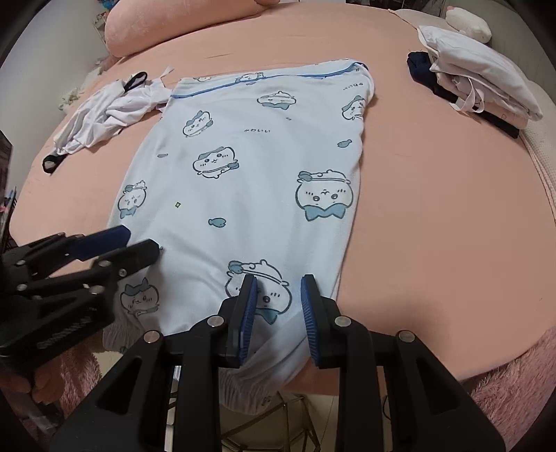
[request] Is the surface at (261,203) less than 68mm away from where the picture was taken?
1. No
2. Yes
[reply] 1.
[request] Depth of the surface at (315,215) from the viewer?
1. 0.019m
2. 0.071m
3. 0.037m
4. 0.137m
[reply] 4.
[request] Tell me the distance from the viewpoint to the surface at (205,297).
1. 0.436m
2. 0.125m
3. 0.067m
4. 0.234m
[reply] 2.
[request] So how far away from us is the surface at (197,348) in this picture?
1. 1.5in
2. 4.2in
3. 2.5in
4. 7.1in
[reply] 3.
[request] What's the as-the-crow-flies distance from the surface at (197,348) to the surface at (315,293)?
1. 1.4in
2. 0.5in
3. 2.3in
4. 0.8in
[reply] 3.
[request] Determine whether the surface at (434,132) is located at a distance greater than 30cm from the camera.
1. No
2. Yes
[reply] 1.
